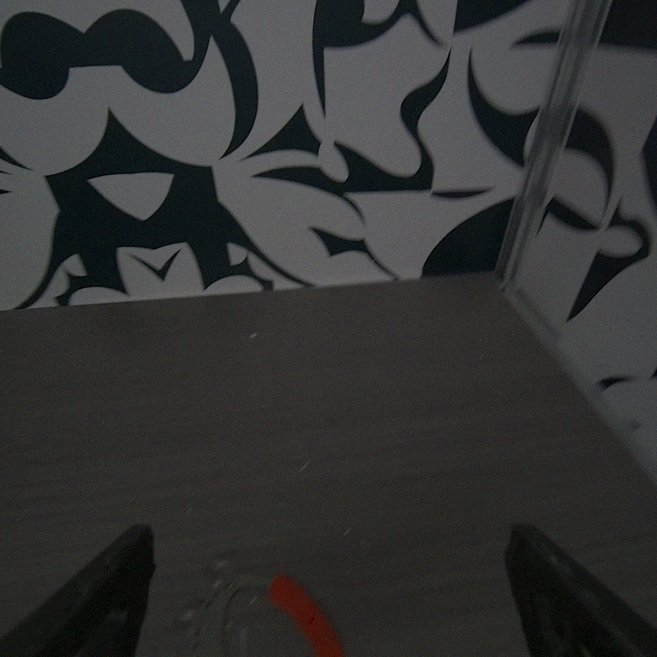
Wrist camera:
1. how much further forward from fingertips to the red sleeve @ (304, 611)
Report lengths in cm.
9.6
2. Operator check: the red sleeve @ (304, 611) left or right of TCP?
left
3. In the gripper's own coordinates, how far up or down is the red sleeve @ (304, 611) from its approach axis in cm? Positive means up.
-21.1
